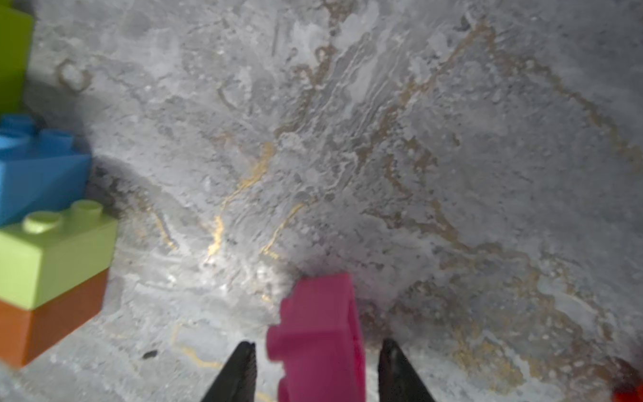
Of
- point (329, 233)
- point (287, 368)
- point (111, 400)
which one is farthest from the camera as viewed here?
point (111, 400)

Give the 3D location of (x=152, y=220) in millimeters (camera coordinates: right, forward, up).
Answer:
(-63, 120, -6)

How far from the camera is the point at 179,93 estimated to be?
0.11 metres

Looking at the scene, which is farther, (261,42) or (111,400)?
(111,400)

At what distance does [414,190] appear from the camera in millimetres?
107

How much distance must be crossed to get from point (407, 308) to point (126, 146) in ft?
0.37

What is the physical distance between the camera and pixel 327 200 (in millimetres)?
111

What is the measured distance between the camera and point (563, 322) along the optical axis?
4.31 inches

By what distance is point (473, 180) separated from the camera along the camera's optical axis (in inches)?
4.09

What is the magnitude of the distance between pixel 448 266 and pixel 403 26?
0.245 feet

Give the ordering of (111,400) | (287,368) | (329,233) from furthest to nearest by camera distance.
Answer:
(111,400) > (329,233) > (287,368)

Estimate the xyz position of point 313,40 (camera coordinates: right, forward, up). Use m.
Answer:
(-0.003, 0.101, 0.049)

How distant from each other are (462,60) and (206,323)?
124mm

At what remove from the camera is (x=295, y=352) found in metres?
0.09

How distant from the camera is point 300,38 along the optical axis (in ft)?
0.33

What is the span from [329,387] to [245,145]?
7.3cm

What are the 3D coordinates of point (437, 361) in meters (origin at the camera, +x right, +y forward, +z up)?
(0.041, 0.117, -0.052)

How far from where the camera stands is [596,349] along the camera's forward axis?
110 millimetres

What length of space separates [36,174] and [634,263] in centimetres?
19.1

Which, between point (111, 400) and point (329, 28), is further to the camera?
point (111, 400)

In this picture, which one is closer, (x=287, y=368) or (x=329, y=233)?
(x=287, y=368)

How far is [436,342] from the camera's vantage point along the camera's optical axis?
0.12 meters

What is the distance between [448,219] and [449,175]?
1.4 centimetres
